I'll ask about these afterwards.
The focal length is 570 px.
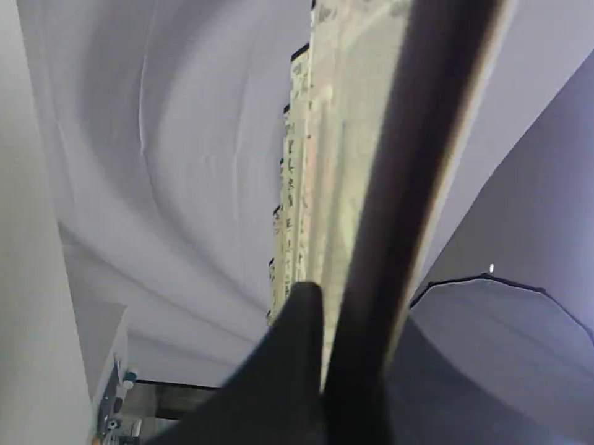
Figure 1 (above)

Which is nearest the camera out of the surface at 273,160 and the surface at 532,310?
Going with the surface at 273,160.
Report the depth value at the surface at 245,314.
The camera is 7.4ft from the surface at 245,314.
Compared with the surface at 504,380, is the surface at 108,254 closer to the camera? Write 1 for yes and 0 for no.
1
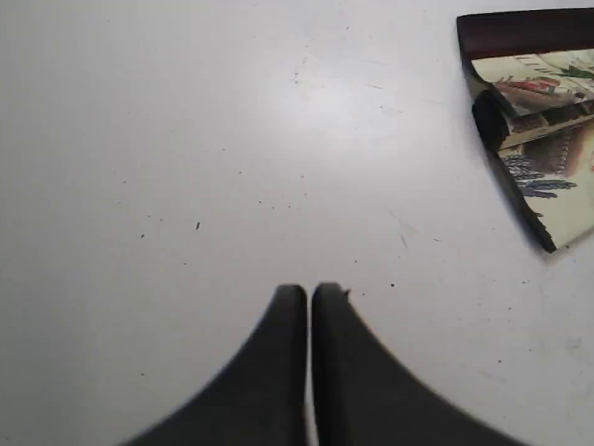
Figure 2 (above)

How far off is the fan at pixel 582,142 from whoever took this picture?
It's 1.0ft away.
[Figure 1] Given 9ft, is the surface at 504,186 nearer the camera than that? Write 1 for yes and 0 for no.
1
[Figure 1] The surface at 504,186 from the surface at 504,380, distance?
approx 2.6ft
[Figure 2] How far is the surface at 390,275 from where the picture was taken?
The camera is 0.9ft from the surface at 390,275.
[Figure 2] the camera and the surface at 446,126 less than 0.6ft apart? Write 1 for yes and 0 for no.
0
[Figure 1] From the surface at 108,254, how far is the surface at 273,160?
Just about 2.2ft.
